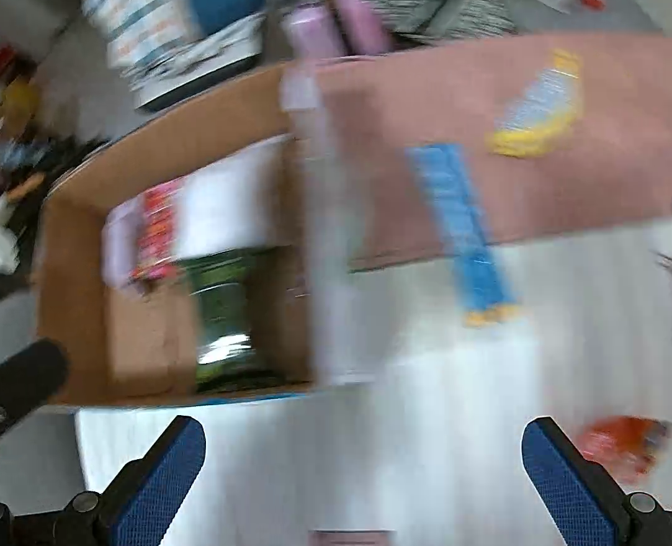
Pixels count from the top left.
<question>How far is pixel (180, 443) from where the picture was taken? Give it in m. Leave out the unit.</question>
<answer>0.093</answer>
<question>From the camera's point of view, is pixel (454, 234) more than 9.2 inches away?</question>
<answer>Yes.</answer>
